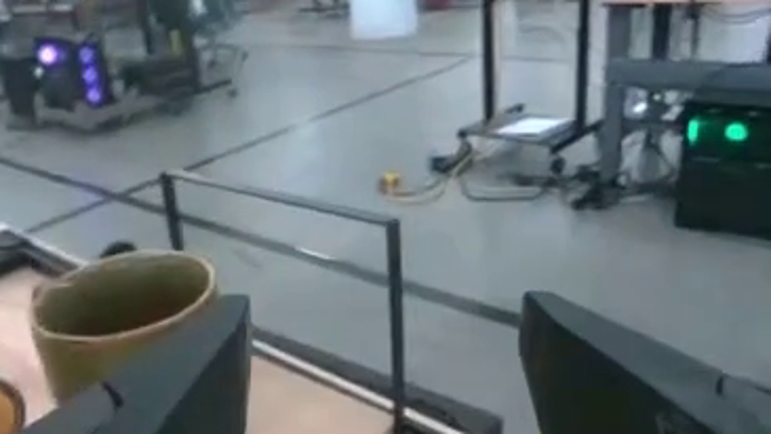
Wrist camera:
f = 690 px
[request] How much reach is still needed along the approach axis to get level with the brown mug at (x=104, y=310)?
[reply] 0.268 m along the approach axis.
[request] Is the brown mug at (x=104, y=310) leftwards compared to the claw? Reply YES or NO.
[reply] YES
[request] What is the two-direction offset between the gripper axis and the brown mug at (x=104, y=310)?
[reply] Shift 0.142 m left and 0.153 m down.
